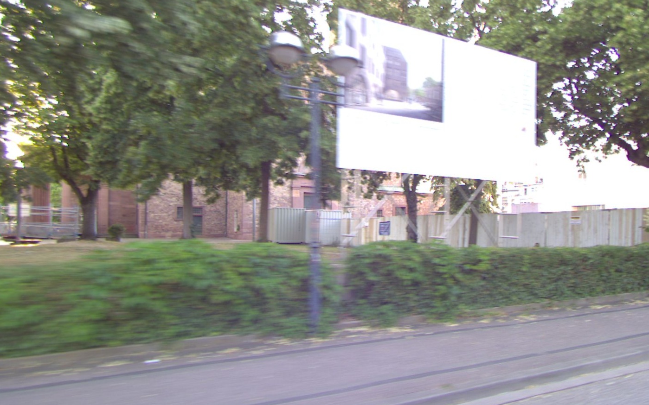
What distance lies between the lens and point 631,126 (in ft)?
42.0

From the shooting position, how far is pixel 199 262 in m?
5.42

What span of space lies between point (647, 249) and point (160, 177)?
1381 centimetres

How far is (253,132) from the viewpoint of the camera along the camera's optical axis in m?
15.4

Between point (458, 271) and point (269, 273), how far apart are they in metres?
3.23

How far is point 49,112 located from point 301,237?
17615 mm

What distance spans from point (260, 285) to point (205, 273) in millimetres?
702

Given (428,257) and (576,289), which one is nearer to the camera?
(428,257)

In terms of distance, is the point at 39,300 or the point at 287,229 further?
the point at 287,229

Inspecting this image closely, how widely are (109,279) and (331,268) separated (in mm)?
2797

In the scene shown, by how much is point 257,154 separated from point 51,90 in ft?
17.3

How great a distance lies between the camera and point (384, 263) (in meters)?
6.69

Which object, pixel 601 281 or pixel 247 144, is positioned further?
pixel 247 144

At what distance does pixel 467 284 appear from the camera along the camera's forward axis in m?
7.38

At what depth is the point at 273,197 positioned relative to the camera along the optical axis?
4832 centimetres

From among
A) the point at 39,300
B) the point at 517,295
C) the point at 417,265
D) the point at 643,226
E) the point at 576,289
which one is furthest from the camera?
the point at 643,226

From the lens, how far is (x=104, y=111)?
22984 millimetres

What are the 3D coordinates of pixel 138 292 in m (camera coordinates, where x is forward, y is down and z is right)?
(5.23, 0.96, -2.04)

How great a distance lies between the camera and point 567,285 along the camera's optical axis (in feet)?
27.6

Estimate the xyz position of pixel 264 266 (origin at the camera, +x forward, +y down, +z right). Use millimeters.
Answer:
(5961, 794, -759)

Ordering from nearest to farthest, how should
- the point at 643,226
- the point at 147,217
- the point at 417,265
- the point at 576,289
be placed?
the point at 417,265 < the point at 576,289 < the point at 643,226 < the point at 147,217

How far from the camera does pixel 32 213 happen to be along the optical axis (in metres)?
52.2

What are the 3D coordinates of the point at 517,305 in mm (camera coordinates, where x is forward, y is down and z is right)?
(7732, 1739, 3404)
